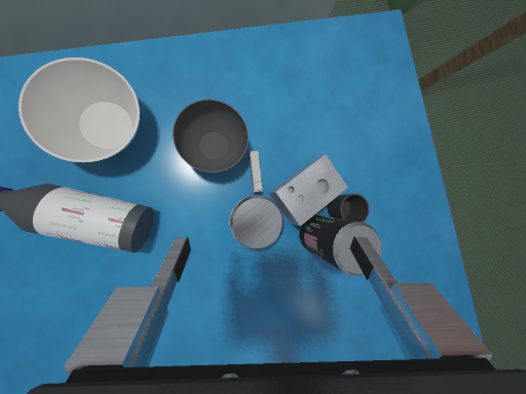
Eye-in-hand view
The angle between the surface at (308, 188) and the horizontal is 0°.
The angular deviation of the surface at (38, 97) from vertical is 25°.
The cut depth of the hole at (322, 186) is 11 millimeters.
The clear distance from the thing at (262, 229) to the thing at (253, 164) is 6 millimeters.
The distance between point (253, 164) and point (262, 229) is 103 millimeters.
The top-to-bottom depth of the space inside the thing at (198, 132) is 52 millimeters.
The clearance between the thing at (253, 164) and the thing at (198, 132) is 12 millimeters.
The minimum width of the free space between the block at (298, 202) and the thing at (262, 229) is 5 millimeters.
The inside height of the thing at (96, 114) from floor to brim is 51 millimeters.
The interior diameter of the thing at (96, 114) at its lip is 125 millimeters.
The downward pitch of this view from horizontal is 80°.
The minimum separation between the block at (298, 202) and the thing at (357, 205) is 9 millimeters.
